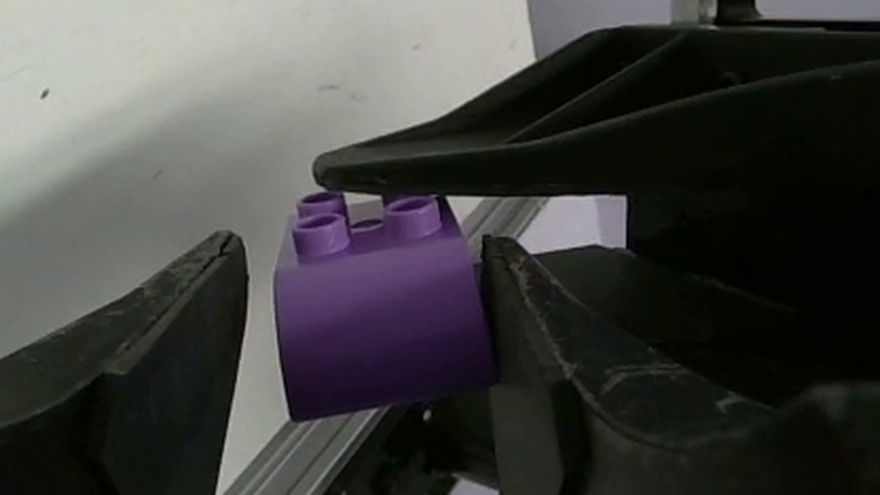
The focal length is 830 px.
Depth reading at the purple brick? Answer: 12.7 cm
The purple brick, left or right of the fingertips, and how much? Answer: right: 0.4 cm
